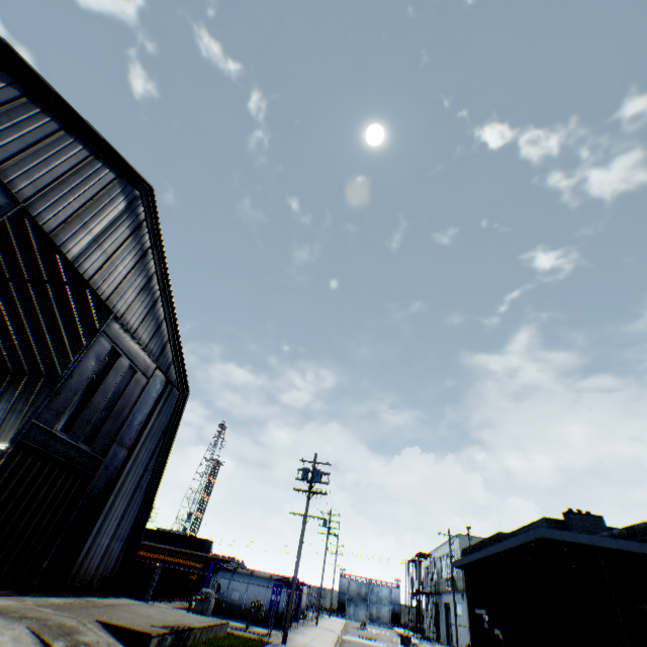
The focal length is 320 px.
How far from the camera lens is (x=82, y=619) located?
10.3 m

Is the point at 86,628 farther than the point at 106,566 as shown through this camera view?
No

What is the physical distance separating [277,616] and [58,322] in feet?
86.0

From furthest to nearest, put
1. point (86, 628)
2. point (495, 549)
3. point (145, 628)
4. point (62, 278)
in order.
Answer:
1. point (62, 278)
2. point (495, 549)
3. point (145, 628)
4. point (86, 628)

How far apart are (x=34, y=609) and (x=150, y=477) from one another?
9089 millimetres

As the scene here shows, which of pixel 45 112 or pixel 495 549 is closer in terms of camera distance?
pixel 45 112

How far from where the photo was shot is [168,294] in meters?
19.6

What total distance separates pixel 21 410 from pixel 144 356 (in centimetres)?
1331

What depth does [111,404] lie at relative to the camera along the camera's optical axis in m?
16.1

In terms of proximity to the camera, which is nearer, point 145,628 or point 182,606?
point 145,628

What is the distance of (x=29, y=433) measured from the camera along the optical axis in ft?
39.8

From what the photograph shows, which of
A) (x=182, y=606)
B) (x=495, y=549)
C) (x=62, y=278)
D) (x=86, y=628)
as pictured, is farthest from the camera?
(x=182, y=606)

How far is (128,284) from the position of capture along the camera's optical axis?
1666 centimetres

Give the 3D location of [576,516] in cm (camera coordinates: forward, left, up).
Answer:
(2128, -1666, -1267)

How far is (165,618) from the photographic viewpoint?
1359 cm

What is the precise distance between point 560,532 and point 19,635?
18.4 meters

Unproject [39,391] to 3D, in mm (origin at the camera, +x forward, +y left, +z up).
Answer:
(23500, 20599, -4957)

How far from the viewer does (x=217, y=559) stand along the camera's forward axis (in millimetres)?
34406

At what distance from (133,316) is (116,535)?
37.9ft

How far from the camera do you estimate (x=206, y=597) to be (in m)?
21.2

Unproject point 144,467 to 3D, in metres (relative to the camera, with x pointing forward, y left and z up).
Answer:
(18.80, 10.43, -8.37)

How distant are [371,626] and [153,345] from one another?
5509cm

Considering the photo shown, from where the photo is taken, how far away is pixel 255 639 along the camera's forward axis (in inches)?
617
